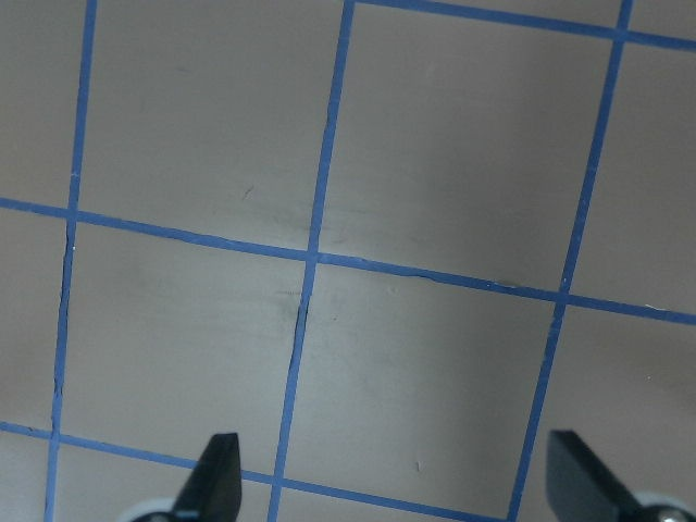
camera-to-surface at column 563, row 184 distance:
18 inches.
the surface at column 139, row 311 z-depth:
20 inches.
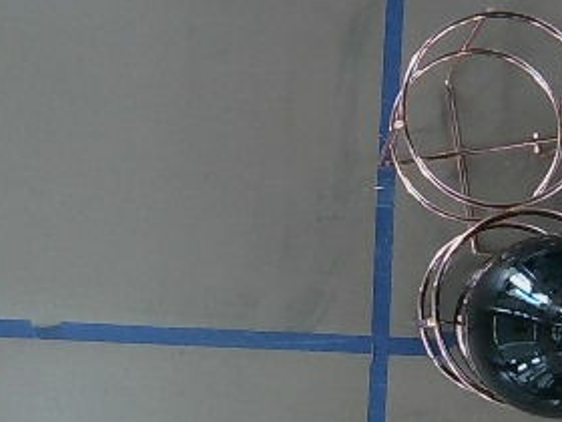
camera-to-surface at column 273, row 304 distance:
20 inches.
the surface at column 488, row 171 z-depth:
20 inches.
